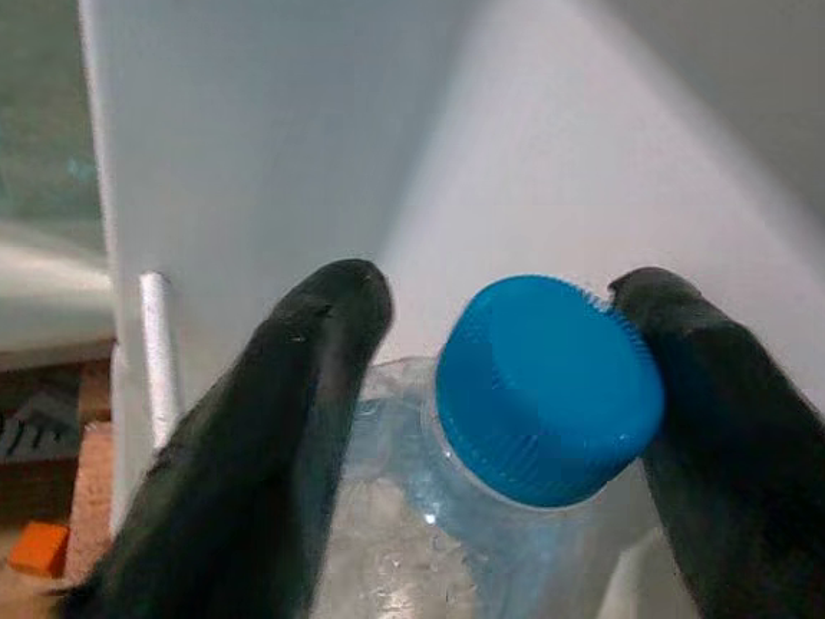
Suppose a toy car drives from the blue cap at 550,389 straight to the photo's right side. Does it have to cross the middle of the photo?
no
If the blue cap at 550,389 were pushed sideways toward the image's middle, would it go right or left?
left
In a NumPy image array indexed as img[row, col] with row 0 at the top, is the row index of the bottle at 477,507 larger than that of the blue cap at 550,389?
yes
